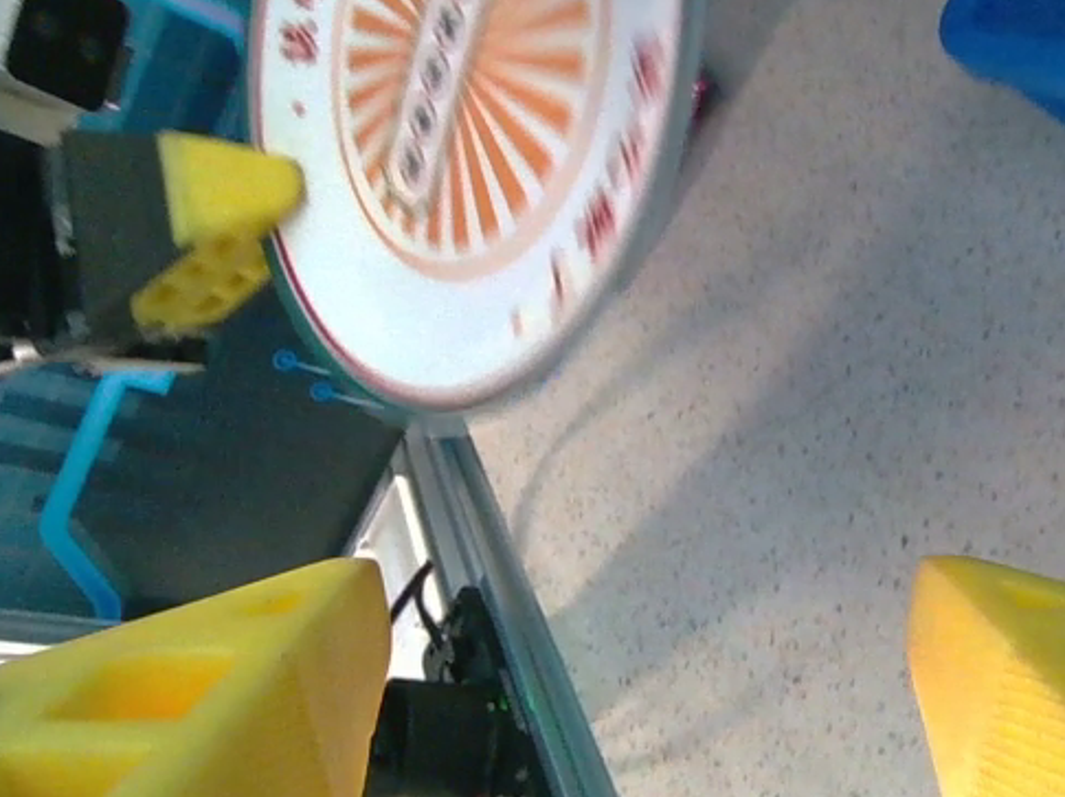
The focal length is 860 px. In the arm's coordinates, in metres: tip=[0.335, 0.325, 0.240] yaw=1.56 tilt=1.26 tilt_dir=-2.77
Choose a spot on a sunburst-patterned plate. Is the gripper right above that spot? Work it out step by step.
Sunburst-patterned plate: pixel (477, 23)
Where the gripper would land: right of the image
Gap right in the image: about -0.054 m
Gap up in the image: about 0.147 m
Image right, in the arm's axes = (cos(yaw), sin(yaw)) = (cos(1.56), sin(1.56)) = (0.011, 1.000)
Image up, in the arm's axes = (-sin(yaw), cos(yaw)) = (-1.000, 0.011)
Move = gap right * image right + gap up * image up = -0.054 * (0.011, 1.000) + 0.147 * (-1.000, 0.011) = (-0.148, -0.052) m
Target = tip + move = (0.335, 0.325) + (-0.148, -0.052) = (0.187, 0.273) m
Distance to move = sqrt((-0.148)^2 + (-0.052)^2) = 0.157 m
Lined up (within 0.02 m)? 0.157 >= 0.02, so no
